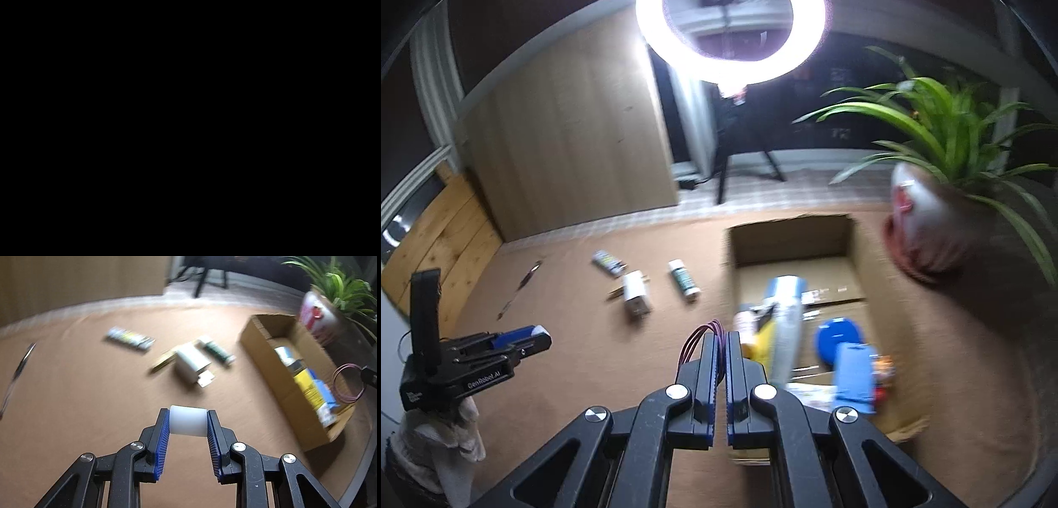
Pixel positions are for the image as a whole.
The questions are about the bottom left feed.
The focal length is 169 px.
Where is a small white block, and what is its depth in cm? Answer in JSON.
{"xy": [187, 421], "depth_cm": 11.0}
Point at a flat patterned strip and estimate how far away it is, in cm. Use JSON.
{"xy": [129, 338], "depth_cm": 26.3}
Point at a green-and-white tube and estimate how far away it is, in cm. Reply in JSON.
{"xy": [215, 351], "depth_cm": 28.4}
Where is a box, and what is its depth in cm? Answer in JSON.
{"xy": [264, 344], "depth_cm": 26.3}
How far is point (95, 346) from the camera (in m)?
0.252
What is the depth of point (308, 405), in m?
0.194
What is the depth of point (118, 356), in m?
0.250
